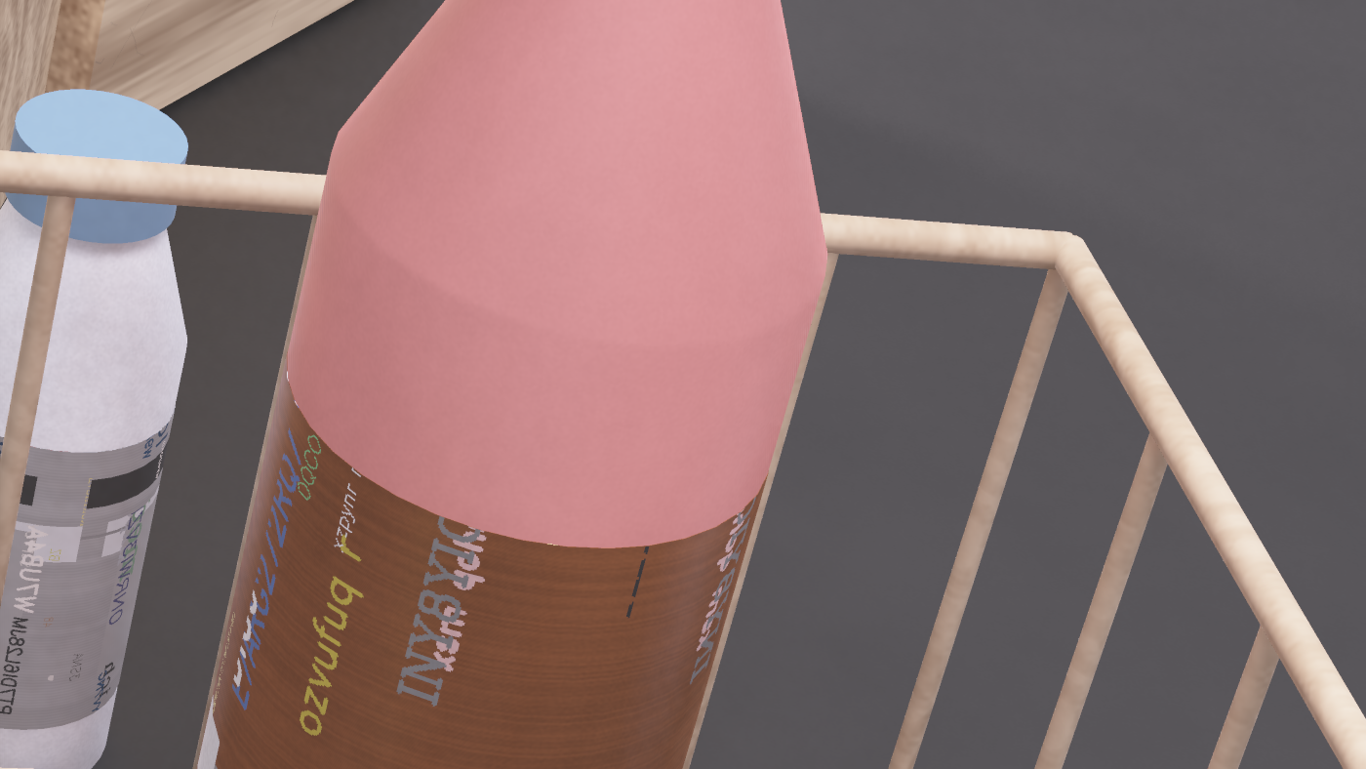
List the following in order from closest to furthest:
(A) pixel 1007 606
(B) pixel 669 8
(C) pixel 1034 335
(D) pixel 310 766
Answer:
(B) pixel 669 8
(D) pixel 310 766
(C) pixel 1034 335
(A) pixel 1007 606

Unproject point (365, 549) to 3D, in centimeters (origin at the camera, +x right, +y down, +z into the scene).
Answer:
(-4.7, 2.5, 64.9)

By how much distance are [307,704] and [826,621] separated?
10.34 inches

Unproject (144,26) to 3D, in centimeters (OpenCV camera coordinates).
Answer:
(-12.3, -8.2, 100.0)

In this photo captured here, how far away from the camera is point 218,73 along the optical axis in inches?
41.10

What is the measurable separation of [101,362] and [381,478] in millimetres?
129

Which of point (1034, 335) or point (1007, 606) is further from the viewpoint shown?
point (1007, 606)

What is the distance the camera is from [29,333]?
28.84 inches

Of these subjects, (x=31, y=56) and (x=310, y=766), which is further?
(x=31, y=56)

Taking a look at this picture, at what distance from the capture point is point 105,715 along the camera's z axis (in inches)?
31.95

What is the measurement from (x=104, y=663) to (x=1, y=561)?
49 millimetres

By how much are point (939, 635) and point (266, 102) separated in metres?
0.294

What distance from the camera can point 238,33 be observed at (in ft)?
3.426

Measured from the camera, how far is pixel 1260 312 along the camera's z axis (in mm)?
1072

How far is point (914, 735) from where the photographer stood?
0.831 m

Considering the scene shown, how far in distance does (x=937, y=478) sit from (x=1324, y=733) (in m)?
0.309

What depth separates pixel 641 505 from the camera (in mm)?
641

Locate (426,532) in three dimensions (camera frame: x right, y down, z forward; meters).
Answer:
(-0.038, 0.022, 0.642)

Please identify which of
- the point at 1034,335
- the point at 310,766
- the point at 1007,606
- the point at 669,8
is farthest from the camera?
the point at 1007,606

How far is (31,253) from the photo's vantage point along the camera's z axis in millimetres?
753

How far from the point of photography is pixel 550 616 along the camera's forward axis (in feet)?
2.125

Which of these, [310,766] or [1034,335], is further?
[1034,335]

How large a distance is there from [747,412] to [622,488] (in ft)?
0.073
